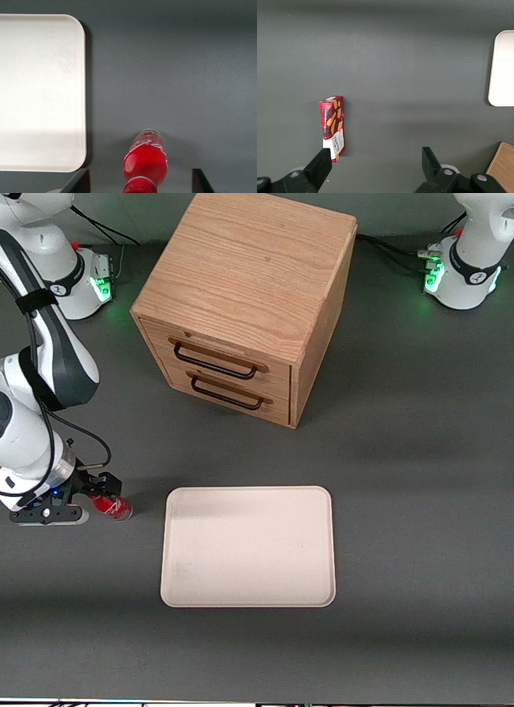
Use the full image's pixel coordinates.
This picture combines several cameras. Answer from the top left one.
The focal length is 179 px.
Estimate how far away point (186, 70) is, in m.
0.302
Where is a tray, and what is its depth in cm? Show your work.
Pixel: (41, 92)
Edges: (43, 14), (43, 172)
Size in pixels = 172 − 14 = 158 px
True size ≈ 27.3 cm
Distance from the camera = focal length × true size ÷ size in pixels = 179 × 27.3 ÷ 158 = 30.9 cm
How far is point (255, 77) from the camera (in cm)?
30.2
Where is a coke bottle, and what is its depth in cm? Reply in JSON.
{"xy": [144, 173], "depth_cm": 16.2}
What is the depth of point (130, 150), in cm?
20.4
